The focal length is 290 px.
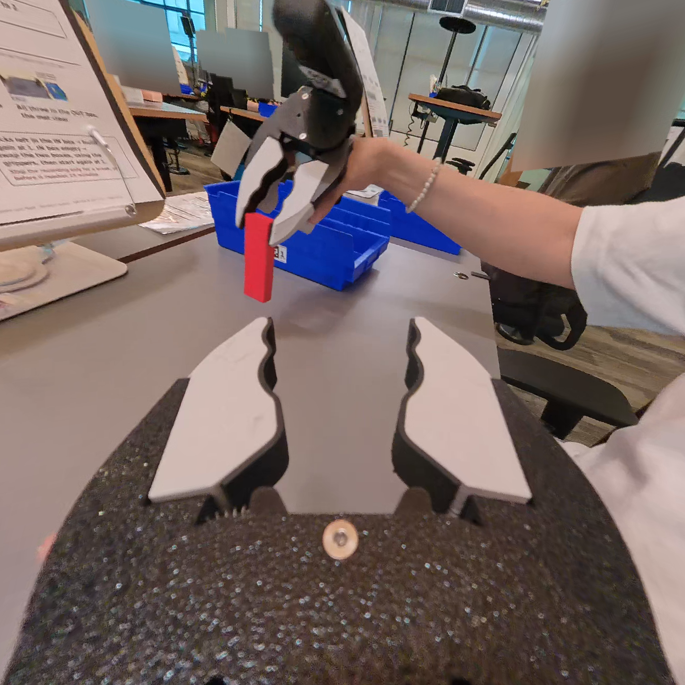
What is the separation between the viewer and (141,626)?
0.131 feet

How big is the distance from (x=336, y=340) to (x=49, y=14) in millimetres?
463

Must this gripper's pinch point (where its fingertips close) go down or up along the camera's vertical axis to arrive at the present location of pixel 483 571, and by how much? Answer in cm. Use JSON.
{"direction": "down", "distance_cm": 4.7}

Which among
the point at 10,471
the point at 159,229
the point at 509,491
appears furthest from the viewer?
the point at 159,229

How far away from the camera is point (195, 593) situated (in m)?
0.043

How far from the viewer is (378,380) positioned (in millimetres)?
349

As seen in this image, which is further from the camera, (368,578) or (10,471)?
(10,471)

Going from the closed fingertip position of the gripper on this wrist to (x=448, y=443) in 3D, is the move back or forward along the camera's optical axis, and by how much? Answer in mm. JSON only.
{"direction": "back", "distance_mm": 74}

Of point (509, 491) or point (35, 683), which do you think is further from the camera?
point (509, 491)

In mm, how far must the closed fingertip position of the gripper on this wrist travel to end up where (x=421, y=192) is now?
299

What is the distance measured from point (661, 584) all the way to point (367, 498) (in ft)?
0.691

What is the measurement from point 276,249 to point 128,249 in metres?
0.243

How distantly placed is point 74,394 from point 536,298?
51.06 inches

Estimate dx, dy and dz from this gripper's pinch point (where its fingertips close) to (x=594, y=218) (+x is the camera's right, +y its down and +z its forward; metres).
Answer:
(0.288, -0.131, 0.184)

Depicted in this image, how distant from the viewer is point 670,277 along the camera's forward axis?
284mm

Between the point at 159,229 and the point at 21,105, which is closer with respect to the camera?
the point at 21,105

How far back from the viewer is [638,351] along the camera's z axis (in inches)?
83.37

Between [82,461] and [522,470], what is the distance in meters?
0.296

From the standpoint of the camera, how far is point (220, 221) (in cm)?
51.3

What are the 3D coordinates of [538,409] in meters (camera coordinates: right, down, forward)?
(0.929, 0.315, 1.362)

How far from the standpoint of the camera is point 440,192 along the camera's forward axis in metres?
0.357

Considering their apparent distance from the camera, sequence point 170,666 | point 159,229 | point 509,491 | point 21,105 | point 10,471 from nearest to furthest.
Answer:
point 170,666, point 509,491, point 10,471, point 21,105, point 159,229

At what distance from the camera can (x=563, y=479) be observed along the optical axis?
0.204 feet

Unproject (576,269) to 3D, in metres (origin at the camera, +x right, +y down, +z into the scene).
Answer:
(0.274, -0.085, 0.336)

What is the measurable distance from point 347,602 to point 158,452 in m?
0.052

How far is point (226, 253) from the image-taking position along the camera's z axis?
534mm

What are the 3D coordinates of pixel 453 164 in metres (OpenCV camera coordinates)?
(1.162, -1.866, 3.015)
